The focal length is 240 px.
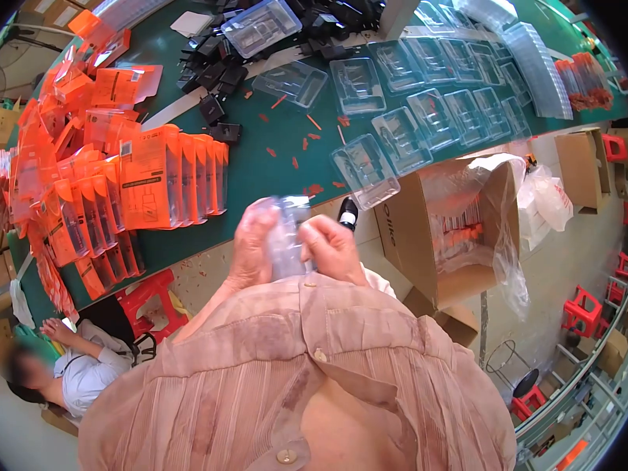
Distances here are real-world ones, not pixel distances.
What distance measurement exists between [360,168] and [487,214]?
701 millimetres

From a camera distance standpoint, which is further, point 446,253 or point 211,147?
point 446,253

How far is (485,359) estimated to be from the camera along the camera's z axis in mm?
1476

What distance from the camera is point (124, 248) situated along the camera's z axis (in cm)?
43.1

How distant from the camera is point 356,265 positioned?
295 mm

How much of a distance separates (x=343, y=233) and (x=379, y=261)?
1.098m

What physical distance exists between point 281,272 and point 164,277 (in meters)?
1.313

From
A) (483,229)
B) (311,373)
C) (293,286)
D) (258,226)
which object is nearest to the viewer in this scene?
(311,373)

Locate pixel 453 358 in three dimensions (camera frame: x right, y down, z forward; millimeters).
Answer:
(138, 117, 182)

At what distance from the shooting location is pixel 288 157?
440 mm

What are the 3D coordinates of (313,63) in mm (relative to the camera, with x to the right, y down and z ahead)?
(4, -336, 380)

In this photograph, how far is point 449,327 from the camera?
1043 mm

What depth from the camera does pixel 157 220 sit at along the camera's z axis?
0.831ft

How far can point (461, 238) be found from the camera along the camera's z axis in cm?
83.3

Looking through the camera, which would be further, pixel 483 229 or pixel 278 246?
pixel 483 229

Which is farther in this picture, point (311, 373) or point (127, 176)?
point (127, 176)

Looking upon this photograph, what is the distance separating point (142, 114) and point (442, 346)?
698 millimetres

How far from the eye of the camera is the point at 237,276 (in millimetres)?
309

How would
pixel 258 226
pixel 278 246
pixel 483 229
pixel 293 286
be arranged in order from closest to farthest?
pixel 293 286 < pixel 258 226 < pixel 278 246 < pixel 483 229

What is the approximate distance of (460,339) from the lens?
1071mm

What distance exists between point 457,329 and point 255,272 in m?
1.216

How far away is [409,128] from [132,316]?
135.6 cm

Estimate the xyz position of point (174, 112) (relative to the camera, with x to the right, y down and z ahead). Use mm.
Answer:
(-292, -268, 401)
